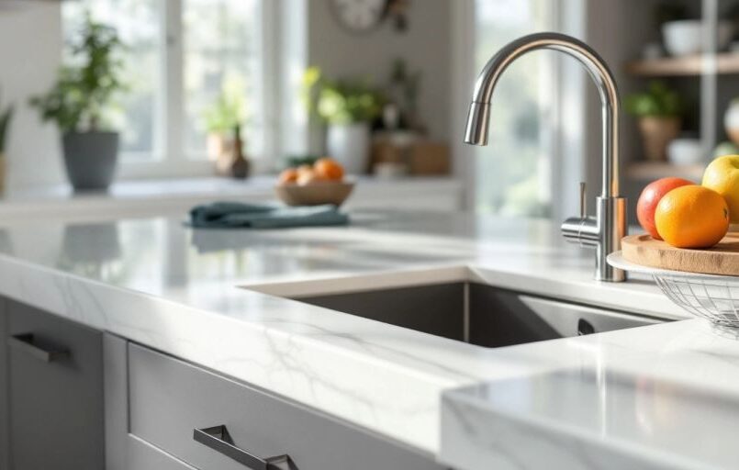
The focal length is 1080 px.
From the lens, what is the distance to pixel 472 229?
7.30 ft

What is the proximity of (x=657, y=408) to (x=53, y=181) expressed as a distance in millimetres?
3913

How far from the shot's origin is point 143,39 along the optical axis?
4.63m

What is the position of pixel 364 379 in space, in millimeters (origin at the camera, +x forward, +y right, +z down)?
(972, -4, 130)

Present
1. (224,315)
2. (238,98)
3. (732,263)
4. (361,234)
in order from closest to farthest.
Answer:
(732,263), (224,315), (361,234), (238,98)

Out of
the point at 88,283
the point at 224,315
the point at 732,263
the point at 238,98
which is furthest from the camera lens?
the point at 238,98

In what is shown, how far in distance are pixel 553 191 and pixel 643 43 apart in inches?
34.9

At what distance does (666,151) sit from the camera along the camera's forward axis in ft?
17.2

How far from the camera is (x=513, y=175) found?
555 cm

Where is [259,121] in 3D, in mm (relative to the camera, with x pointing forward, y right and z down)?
(5027, -511, -526)

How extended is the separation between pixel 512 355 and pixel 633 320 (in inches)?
14.7

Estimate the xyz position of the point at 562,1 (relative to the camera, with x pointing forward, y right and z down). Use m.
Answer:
(5.45, 0.97, -1.17)

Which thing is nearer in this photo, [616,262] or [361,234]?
[616,262]

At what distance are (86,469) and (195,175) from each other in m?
3.36

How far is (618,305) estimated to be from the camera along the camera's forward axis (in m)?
1.34

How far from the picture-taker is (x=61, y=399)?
5.23 ft

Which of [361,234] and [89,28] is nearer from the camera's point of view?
[361,234]

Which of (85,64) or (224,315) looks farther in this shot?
(85,64)

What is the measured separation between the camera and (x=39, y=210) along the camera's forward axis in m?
3.64

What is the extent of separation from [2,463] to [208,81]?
315 centimetres

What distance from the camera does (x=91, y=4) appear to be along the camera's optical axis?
4.47 metres

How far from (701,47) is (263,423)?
434 centimetres

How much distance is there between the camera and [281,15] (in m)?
5.01
